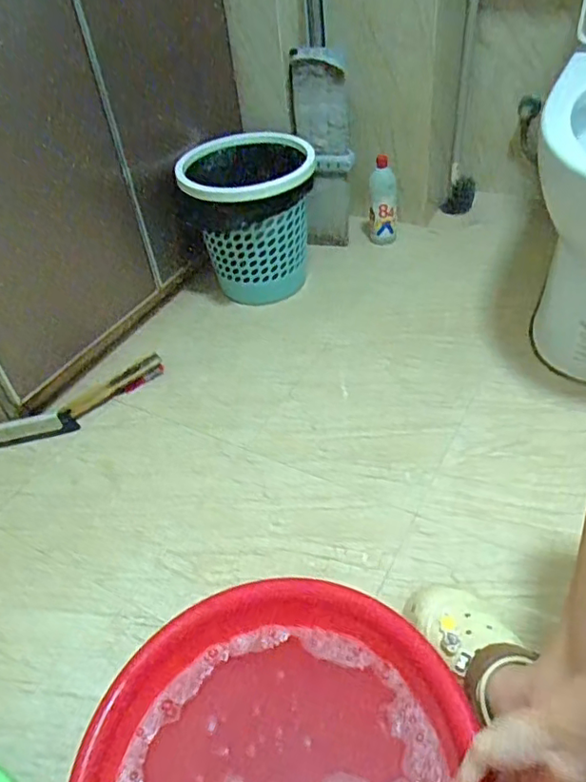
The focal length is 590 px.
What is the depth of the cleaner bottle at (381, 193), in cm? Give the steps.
Edge pixels: (382, 154), (382, 244)
Actual span ≈ 20.8 cm
Span in the image = 244 - 154 = 90 px
Depth = focal length × actual span / span in the image = 590 × 20.8 / 90 = 136.4 cm
